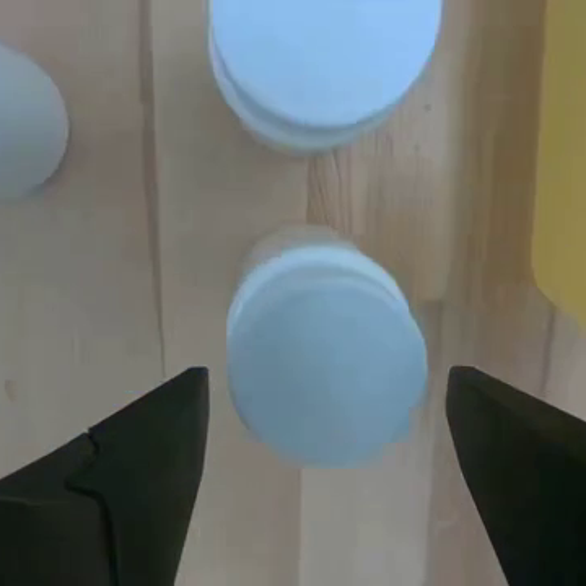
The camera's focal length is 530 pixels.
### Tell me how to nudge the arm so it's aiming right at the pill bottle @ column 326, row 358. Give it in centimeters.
left by 0.2 centimetres; up by 1.3 centimetres

